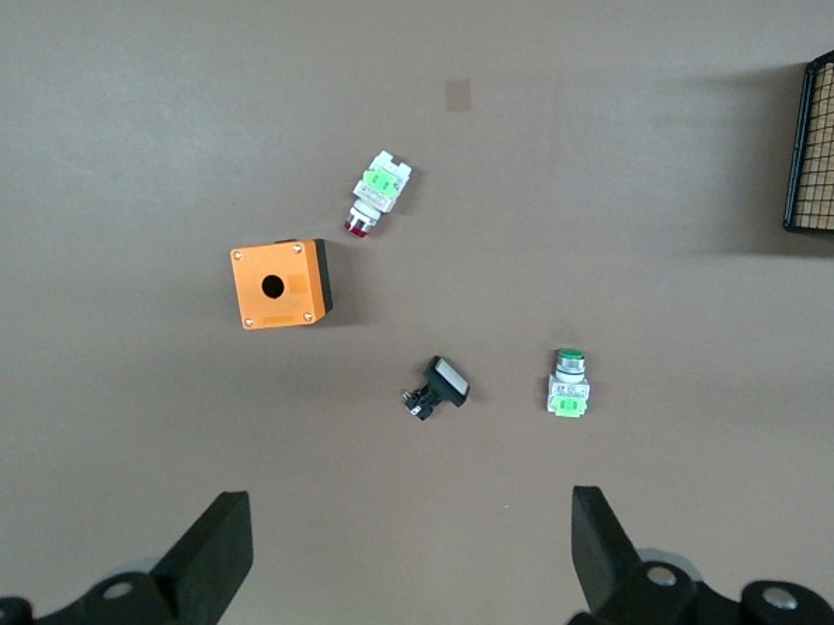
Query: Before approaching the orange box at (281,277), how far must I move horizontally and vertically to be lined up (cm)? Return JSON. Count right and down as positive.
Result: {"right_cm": -14.6, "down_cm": -4.8}
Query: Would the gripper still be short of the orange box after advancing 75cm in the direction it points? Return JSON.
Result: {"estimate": false}
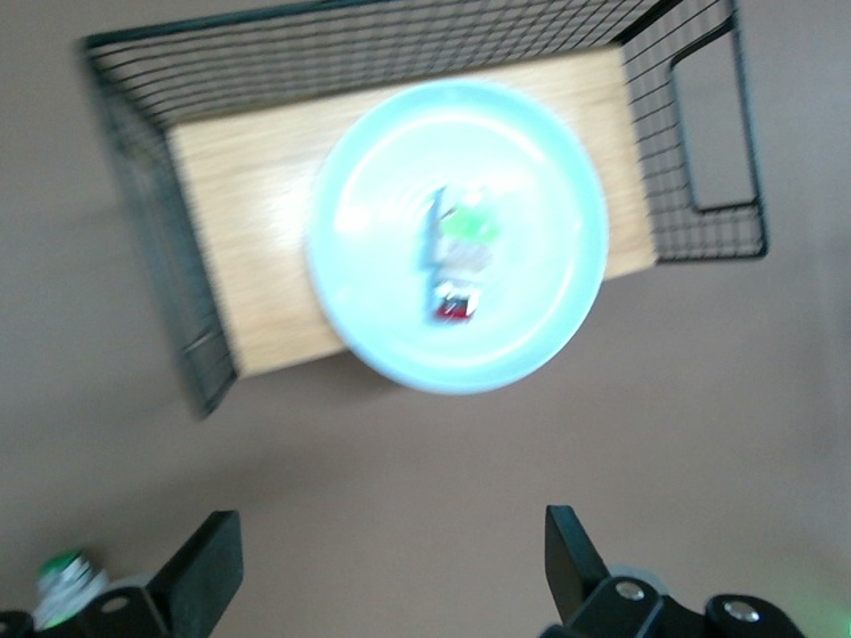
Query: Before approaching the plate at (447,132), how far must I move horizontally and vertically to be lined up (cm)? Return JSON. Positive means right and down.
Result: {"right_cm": 2.1, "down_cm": -16.5}
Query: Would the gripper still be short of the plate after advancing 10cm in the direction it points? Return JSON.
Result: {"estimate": true}
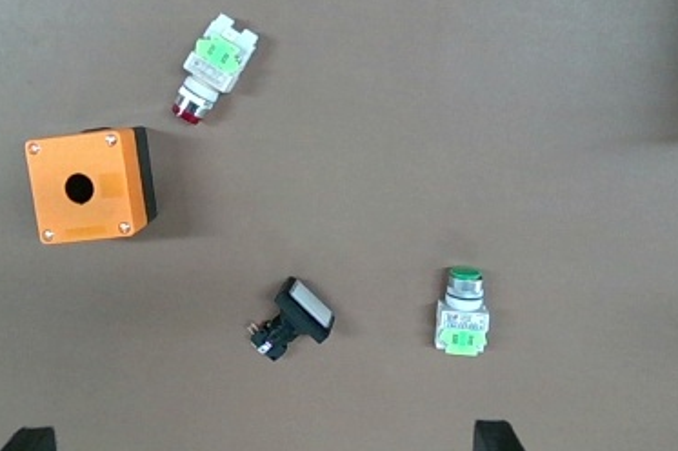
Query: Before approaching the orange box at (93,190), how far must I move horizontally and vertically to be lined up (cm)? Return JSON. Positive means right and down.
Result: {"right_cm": -15.4, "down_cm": -1.7}
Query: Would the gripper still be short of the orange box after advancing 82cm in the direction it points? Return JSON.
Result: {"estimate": false}
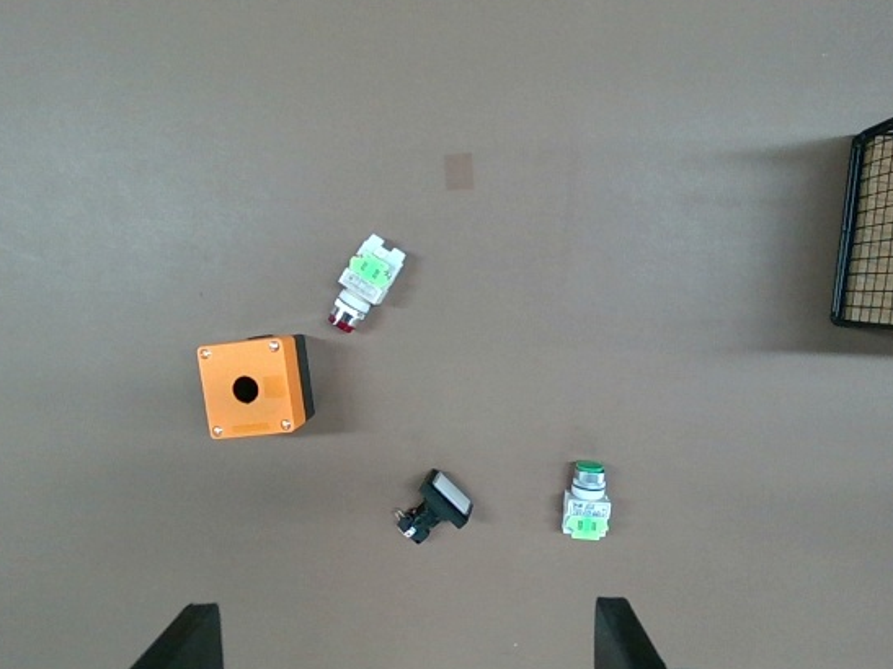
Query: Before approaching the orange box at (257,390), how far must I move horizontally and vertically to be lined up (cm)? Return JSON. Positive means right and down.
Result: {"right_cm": -15.2, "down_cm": -1.7}
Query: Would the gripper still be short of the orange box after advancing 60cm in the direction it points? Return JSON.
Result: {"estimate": false}
